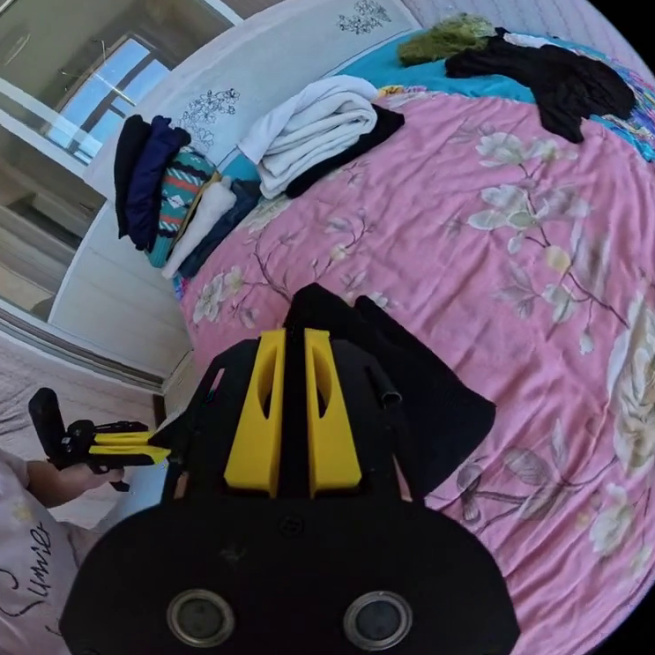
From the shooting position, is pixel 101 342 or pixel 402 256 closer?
pixel 402 256

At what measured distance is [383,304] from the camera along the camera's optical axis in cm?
30.9

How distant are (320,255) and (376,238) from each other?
9.5 cm

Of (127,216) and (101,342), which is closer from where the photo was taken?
(127,216)

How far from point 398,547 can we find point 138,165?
752 millimetres

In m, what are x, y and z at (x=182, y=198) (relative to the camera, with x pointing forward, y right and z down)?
(0.536, -0.376, -0.348)

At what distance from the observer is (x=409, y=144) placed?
15.71 inches

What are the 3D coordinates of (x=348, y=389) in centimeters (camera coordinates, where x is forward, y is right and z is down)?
(8.6, 0.8, 2.2)

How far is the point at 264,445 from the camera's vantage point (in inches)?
2.56

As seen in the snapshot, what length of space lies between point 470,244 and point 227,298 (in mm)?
448

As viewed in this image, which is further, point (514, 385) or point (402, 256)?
point (402, 256)

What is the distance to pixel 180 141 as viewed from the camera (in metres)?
0.45

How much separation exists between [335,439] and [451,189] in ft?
1.29

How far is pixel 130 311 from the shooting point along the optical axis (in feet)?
3.96

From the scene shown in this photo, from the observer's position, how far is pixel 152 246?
0.57 meters

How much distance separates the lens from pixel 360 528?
44 millimetres

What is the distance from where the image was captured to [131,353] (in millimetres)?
1352

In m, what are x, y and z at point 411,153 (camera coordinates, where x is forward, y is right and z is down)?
(0.387, 0.164, -0.319)

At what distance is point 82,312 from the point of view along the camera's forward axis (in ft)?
3.32

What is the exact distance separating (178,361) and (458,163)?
191.1 cm

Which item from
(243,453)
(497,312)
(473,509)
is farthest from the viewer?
(497,312)

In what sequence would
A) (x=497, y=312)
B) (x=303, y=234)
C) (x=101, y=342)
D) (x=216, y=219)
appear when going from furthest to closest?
(x=101, y=342) → (x=216, y=219) → (x=303, y=234) → (x=497, y=312)

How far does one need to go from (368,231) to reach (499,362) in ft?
0.85
